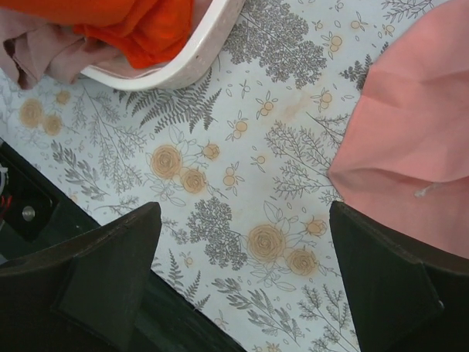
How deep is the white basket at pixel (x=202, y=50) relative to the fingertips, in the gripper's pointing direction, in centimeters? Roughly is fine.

18 cm

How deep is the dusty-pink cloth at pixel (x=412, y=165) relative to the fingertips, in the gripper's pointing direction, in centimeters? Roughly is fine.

8 cm

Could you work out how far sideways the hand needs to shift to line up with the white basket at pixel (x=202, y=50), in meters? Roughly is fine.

left: 0.04 m

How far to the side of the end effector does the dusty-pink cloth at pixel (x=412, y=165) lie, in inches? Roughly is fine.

right: 5 in

